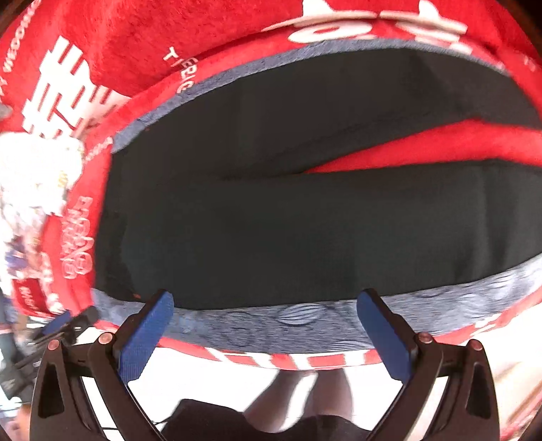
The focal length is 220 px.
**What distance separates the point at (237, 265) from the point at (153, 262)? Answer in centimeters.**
Roughly 13.0 cm.

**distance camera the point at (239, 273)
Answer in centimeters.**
21.4 cm, roughly.

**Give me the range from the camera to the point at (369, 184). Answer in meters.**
Somewhere near 0.185 m.

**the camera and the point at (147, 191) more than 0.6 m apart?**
no

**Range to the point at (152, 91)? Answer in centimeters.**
It's 36.2 cm away.

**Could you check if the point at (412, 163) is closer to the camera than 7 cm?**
no

